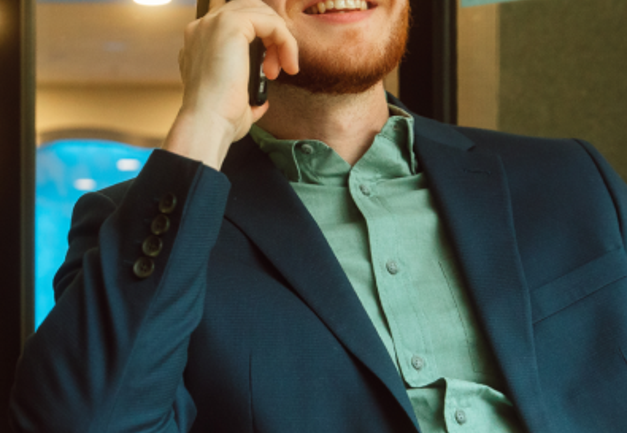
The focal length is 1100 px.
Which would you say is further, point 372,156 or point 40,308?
point 40,308

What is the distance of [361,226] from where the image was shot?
4.91 ft

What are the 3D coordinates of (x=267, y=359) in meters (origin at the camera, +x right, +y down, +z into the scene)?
(-0.06, 0.17, 1.30)

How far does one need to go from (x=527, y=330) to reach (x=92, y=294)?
0.53 meters

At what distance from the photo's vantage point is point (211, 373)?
4.29ft

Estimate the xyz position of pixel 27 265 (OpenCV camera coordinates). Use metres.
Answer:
(-0.66, 0.11, 2.52)

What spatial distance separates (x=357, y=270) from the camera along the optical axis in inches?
57.3

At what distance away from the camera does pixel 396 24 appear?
1.79 metres

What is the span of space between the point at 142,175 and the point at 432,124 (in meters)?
0.61

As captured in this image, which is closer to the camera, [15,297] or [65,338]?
[65,338]

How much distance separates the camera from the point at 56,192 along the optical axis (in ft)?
8.60

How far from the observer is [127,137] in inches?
111

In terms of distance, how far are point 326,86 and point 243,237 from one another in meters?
0.37

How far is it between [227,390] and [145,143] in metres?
1.65

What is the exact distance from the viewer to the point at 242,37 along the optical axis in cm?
144

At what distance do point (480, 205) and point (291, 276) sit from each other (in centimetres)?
29

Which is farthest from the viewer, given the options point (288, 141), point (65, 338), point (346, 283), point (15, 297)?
point (15, 297)

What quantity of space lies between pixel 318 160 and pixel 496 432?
464 mm

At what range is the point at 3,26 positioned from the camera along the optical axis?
2506 mm

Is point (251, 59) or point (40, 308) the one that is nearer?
point (251, 59)

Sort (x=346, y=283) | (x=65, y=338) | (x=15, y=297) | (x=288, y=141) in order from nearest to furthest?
(x=65, y=338)
(x=346, y=283)
(x=288, y=141)
(x=15, y=297)

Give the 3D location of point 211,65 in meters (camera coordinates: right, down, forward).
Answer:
(-0.13, -0.19, 1.40)

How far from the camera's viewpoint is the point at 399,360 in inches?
54.4
